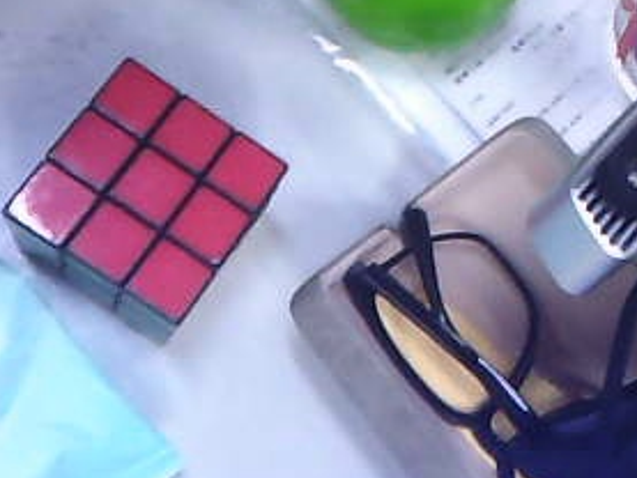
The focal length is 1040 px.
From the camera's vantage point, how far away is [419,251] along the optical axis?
34.1cm

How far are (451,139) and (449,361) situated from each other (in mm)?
88

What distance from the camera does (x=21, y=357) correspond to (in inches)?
11.93

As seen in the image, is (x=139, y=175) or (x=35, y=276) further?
(x=35, y=276)

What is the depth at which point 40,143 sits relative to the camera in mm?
353

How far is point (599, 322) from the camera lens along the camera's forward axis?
35.5 centimetres

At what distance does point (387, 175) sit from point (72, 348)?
0.127m

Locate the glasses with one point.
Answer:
[447, 327]

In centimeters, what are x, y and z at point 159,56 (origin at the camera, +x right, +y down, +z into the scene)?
(-5.5, -6.4, 36.7)

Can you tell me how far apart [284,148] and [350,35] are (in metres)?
0.050

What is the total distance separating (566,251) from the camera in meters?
0.255

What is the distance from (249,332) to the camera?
1.162 ft

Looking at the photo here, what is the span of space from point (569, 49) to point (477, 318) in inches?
4.62

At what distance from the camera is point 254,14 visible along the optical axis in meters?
0.377

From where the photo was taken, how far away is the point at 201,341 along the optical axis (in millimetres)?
351

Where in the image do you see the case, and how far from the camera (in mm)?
(341,318), 336 mm

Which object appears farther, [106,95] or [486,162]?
[486,162]

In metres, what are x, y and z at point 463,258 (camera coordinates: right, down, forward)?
(0.049, 0.007, 0.350)

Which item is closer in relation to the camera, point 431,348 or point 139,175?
point 139,175
